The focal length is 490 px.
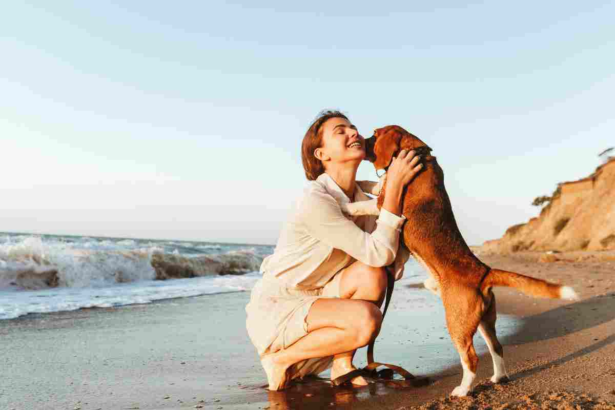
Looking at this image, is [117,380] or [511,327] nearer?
[117,380]

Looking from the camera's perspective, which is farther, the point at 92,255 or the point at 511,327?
the point at 92,255

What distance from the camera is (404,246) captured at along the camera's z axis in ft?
10.2

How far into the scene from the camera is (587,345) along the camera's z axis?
151 inches

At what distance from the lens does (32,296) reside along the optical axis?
8969 millimetres

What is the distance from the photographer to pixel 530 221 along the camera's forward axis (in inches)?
1150

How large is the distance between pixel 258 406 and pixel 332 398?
1.45 ft

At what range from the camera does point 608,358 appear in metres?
3.33

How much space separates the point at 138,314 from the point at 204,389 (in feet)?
13.3

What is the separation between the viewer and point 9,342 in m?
5.07

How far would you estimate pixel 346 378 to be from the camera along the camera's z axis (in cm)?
313

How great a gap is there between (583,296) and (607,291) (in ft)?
1.28

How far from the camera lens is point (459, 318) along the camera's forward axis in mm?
2678

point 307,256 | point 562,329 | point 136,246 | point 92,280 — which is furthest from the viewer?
point 136,246

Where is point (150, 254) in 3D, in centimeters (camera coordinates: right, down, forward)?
(-513, 163, 1605)

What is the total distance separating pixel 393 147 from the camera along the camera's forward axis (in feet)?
10.5

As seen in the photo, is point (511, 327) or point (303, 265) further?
point (511, 327)

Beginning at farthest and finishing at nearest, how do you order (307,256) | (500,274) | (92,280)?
(92,280)
(307,256)
(500,274)

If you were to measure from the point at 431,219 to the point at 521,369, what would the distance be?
131 centimetres

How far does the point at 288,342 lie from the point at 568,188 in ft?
81.7

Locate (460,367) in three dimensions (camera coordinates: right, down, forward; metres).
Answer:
(1.14, 1.21, 3.66)

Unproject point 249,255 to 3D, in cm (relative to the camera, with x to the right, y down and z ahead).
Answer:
(-259, 227, 2188)

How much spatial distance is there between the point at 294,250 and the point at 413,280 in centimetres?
1027
